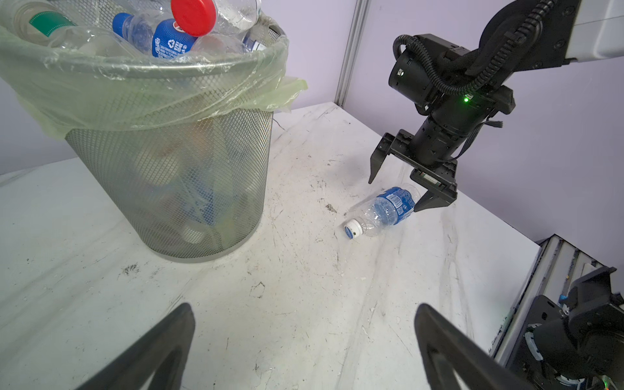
[INFO] jaw tip to the blue-labelled bottle at (389, 206) distance: 36 cm.
